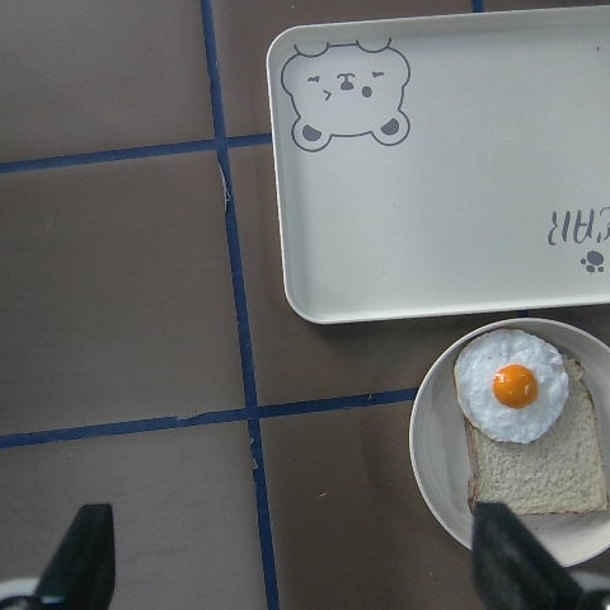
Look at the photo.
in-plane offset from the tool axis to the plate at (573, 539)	10.1 inches to the right, then 6.4 inches down
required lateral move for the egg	Right
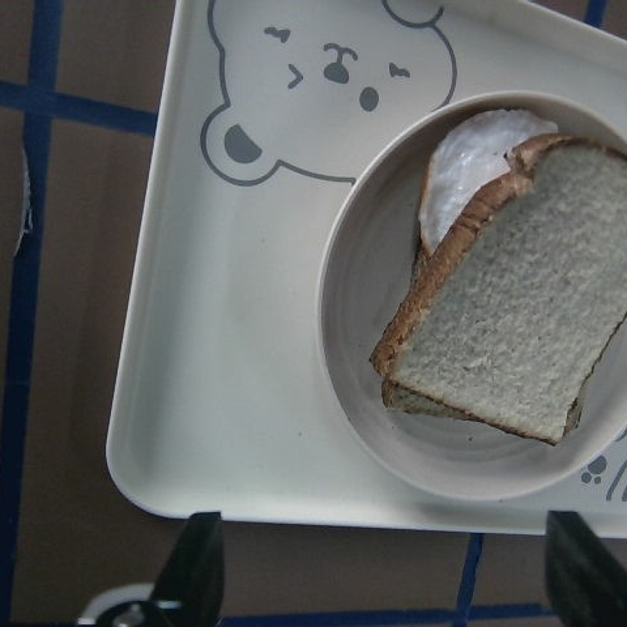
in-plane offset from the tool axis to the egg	1.9 inches to the right, then 4.5 inches up
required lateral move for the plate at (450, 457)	Right
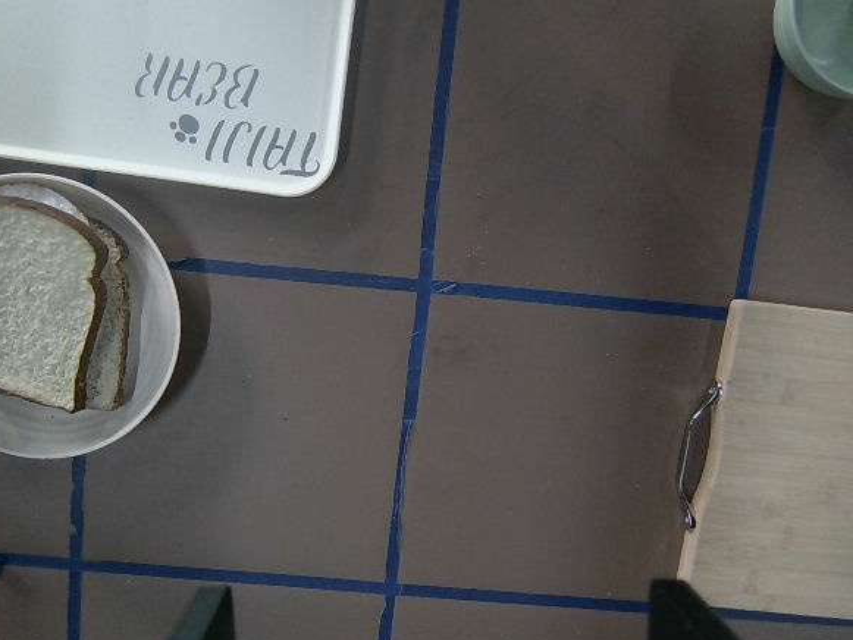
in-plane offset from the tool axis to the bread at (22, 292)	10.0 inches to the left, then 2.8 inches up
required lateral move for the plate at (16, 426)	Left
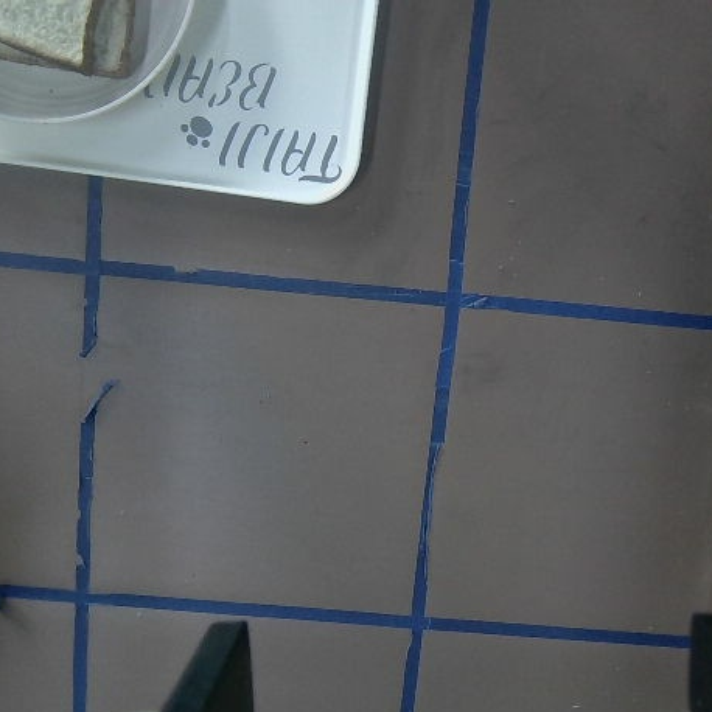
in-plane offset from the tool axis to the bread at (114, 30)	7.8 inches to the left, then 9.6 inches up
